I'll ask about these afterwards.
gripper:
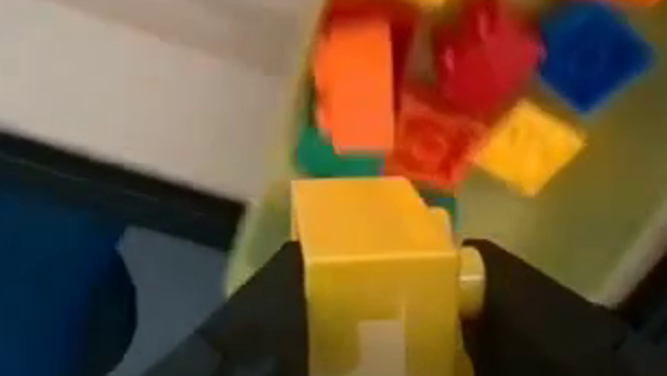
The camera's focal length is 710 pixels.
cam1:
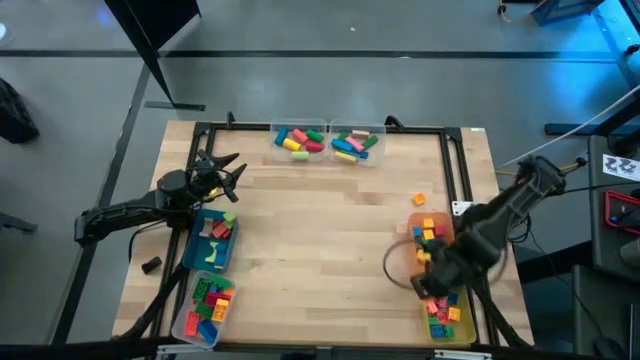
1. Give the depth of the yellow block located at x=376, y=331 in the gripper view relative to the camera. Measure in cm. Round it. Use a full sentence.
By my estimate, the yellow block located at x=376, y=331 in the gripper view is 9 centimeters from the camera.
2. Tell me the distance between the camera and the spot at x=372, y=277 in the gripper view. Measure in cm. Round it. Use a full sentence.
Along the camera's viewing axis, the spot at x=372, y=277 in the gripper view is 9 centimeters out.
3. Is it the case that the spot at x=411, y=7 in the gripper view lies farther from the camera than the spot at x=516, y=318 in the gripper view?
yep
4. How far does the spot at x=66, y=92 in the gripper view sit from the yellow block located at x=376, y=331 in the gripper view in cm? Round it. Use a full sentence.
The segment joining the yellow block located at x=376, y=331 in the gripper view and the spot at x=66, y=92 in the gripper view has a length of 23 centimeters.
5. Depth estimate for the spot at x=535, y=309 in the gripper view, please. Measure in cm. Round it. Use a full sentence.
Relative to the camera, the spot at x=535, y=309 in the gripper view sits at a depth of 8 centimeters.
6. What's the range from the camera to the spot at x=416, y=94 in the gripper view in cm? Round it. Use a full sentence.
In camera coordinates, the spot at x=416, y=94 in the gripper view has a depth of 25 centimeters.
